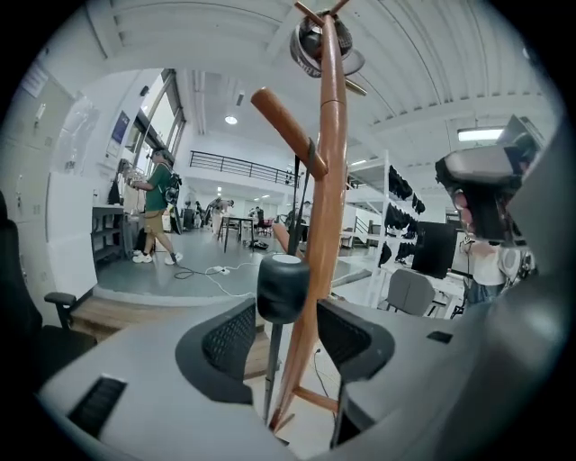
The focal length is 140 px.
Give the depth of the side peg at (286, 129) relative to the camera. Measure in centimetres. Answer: 9.2cm
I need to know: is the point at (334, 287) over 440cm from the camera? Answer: Nope
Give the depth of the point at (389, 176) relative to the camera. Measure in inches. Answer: 47.7in
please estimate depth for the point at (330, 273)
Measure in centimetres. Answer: 12.9cm
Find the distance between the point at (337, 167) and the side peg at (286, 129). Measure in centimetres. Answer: 6.0cm
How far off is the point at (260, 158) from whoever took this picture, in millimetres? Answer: 5900mm
